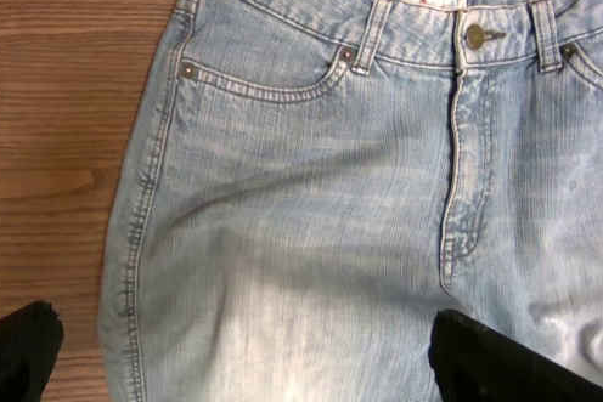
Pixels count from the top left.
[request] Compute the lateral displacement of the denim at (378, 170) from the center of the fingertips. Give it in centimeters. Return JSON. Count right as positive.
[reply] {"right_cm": 9.7}
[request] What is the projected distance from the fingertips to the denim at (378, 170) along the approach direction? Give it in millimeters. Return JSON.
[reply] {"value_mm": 192}
